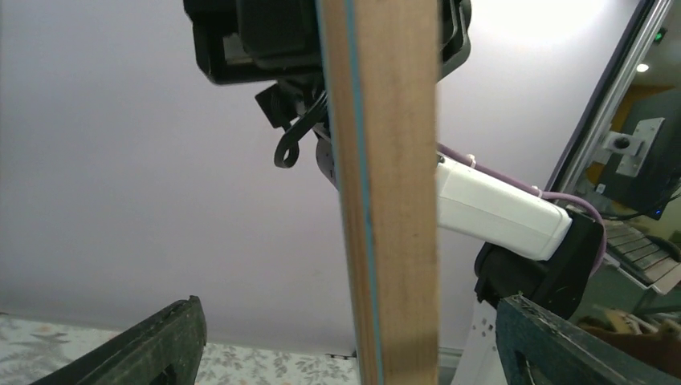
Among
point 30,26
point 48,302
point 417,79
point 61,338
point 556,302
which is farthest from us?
point 48,302

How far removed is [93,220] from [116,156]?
0.127 metres

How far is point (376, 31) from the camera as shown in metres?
0.063

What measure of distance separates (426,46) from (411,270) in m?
0.047

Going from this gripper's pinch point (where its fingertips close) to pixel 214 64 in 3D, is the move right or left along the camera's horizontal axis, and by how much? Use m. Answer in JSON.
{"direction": "left", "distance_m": 0.050}

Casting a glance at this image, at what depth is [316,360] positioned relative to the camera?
69.1 centimetres

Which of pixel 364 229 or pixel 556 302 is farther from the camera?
pixel 556 302

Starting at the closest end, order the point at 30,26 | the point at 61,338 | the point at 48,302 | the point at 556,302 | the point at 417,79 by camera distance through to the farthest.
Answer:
the point at 417,79
the point at 556,302
the point at 30,26
the point at 61,338
the point at 48,302

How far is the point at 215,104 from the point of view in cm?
57.9

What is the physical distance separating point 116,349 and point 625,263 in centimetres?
80.6

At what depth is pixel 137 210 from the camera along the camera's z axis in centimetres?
61.0

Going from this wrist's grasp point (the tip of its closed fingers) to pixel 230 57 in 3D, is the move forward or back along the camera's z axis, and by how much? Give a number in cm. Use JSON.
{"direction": "forward", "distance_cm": 3.8}

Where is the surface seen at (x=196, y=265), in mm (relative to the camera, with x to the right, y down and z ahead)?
(-278, 142, 662)

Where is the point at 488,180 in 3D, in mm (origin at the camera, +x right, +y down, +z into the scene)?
(123, -9, 291)

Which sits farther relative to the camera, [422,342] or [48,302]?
[48,302]

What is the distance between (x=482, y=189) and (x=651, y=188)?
1.756 ft

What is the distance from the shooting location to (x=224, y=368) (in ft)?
1.988

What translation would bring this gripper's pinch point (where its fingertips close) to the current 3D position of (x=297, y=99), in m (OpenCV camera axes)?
(-0.028, -0.090, 0.113)

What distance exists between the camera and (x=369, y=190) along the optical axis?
7.4 centimetres

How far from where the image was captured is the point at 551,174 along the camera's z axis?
739 millimetres

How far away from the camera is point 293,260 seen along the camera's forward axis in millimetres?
696

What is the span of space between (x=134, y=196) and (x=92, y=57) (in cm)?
22.8

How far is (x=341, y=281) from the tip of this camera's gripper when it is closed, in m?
0.658

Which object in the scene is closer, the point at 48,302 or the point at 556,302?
the point at 556,302

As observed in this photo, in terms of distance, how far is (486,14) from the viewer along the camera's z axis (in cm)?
59.9

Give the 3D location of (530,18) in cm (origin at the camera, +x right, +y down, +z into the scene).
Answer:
(33.7, -31.1, 61.5)

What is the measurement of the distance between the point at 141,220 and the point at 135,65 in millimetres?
265
